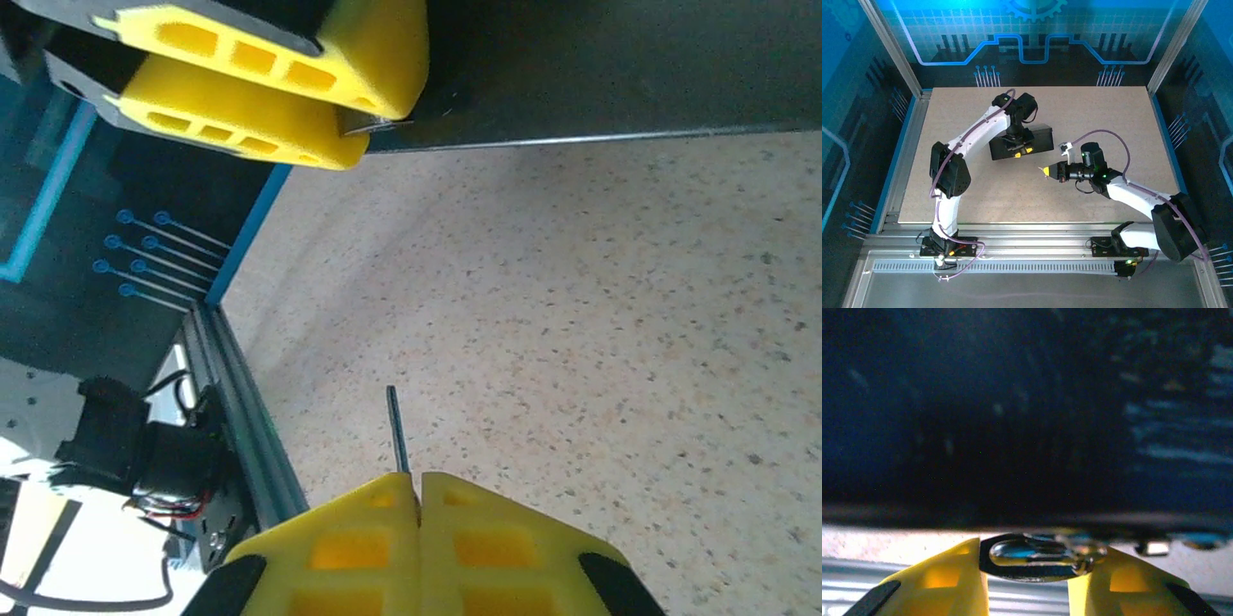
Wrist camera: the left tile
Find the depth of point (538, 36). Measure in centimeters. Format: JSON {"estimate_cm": 9.1}
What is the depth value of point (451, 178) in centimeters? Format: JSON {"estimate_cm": 35.7}
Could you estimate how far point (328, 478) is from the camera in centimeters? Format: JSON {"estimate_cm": 34.1}
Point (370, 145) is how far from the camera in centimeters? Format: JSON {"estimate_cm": 14.1}
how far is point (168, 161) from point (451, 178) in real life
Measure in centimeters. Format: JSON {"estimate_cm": 44.7}
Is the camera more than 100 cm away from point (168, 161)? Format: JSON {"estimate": false}
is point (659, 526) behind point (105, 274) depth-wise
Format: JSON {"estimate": false}
